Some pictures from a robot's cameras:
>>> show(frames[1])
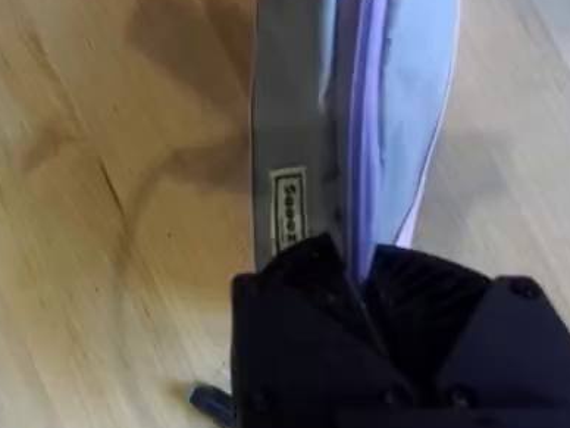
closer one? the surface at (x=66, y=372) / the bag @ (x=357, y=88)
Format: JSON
{"estimate": "bag @ (x=357, y=88)"}

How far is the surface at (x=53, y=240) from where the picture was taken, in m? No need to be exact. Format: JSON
{"estimate_m": 0.30}

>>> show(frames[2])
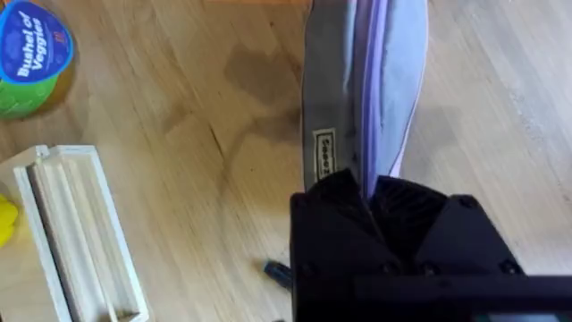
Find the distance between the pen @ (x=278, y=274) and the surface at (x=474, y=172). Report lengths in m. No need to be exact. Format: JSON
{"estimate_m": 0.18}

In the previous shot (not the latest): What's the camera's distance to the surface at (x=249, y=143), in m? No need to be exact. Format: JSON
{"estimate_m": 0.29}

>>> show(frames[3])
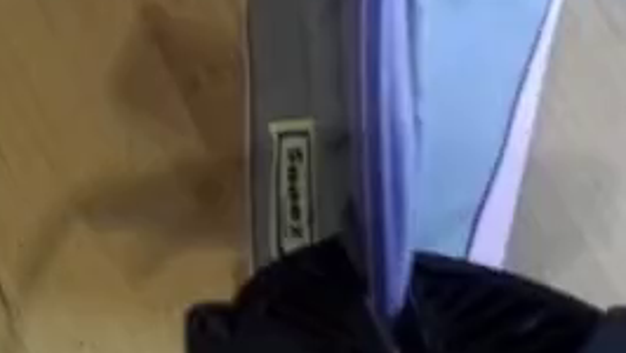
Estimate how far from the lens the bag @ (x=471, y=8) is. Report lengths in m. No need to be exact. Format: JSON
{"estimate_m": 0.18}

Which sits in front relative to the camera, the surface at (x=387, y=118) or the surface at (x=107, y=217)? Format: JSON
{"estimate": "surface at (x=387, y=118)"}

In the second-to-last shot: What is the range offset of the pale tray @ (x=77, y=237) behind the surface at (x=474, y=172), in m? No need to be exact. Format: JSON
{"estimate_m": 0.05}

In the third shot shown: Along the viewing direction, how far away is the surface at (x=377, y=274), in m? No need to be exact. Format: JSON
{"estimate_m": 0.16}

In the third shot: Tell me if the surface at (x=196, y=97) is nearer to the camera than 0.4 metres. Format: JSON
{"estimate": true}

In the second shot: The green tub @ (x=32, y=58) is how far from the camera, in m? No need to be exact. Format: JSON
{"estimate_m": 0.28}

